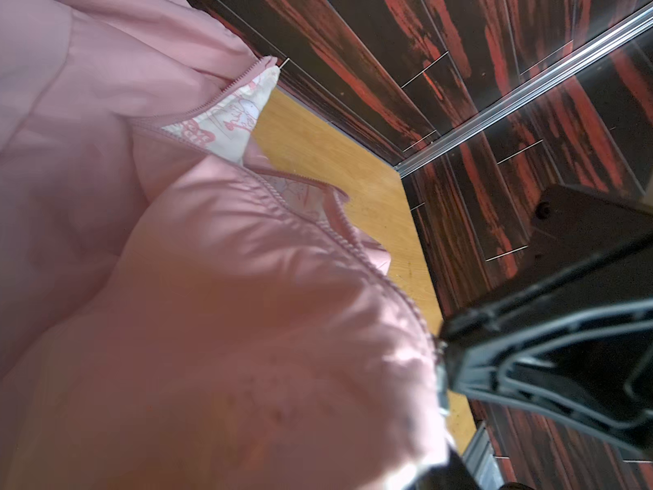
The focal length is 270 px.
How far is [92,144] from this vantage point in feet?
0.76

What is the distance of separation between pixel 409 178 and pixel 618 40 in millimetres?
553

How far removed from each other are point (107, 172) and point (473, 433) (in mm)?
791

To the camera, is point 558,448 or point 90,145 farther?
point 558,448

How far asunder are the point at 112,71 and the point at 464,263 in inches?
30.48

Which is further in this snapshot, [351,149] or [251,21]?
[351,149]

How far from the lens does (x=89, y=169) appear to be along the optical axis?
22.4cm

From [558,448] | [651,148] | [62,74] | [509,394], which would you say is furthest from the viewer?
[558,448]

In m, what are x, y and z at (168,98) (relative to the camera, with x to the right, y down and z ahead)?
(-0.154, -0.136, 0.294)

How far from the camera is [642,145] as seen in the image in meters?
0.52

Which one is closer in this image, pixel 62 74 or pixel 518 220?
pixel 62 74

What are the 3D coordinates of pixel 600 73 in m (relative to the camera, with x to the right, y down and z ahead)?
(0.641, -0.377, 0.586)

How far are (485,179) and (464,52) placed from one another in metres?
0.31

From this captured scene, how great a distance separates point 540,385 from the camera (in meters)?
0.07

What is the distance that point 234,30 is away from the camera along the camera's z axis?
0.46 meters

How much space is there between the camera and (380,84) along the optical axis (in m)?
0.59

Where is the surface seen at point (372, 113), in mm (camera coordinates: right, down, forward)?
(116, -298, 665)

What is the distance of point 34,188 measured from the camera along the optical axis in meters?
0.20

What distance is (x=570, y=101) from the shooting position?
0.62 meters

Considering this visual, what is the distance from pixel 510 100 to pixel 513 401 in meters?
0.85

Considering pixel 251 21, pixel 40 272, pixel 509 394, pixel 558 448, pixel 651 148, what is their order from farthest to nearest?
pixel 558 448 → pixel 651 148 → pixel 251 21 → pixel 40 272 → pixel 509 394

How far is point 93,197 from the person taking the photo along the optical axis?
8.59 inches

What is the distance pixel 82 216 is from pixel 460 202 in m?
0.80
